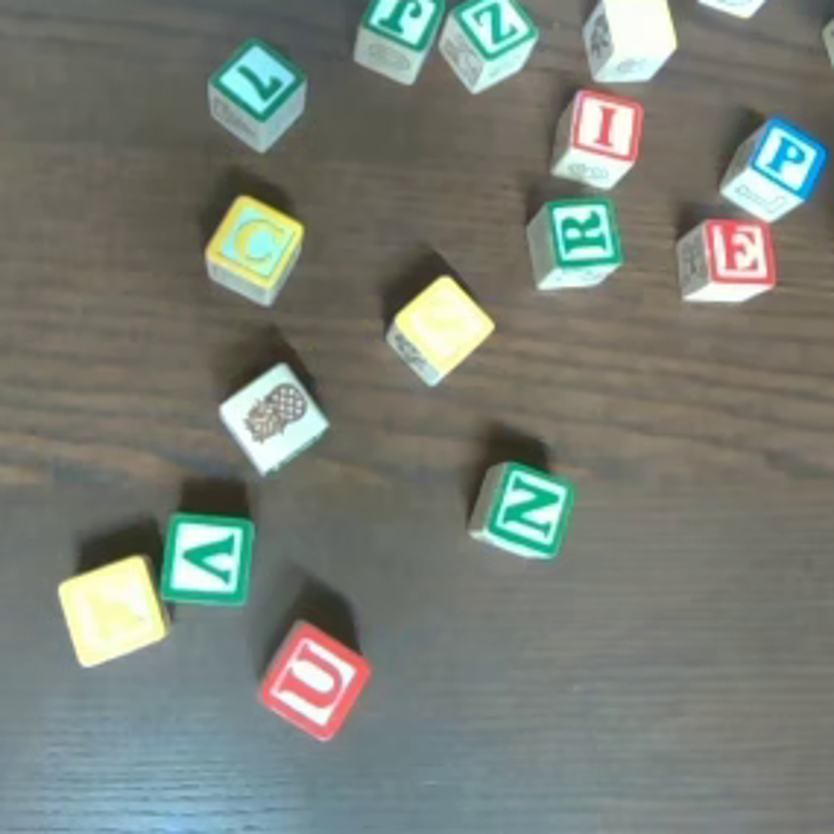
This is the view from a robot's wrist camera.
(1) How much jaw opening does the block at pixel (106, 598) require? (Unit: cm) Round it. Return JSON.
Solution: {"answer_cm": 3}
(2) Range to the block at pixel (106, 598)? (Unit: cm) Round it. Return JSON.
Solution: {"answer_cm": 33}
